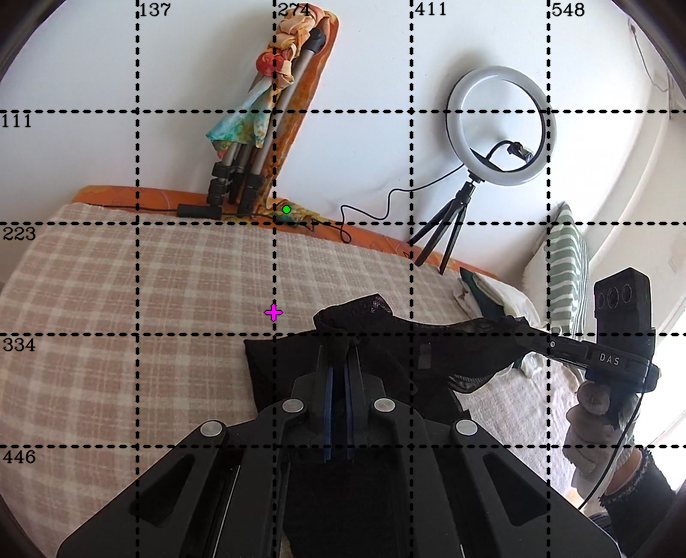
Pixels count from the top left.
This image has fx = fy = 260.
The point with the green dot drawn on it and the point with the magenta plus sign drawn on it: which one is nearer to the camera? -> point with the magenta plus sign drawn on it
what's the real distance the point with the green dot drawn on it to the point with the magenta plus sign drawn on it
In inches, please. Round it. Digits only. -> 8
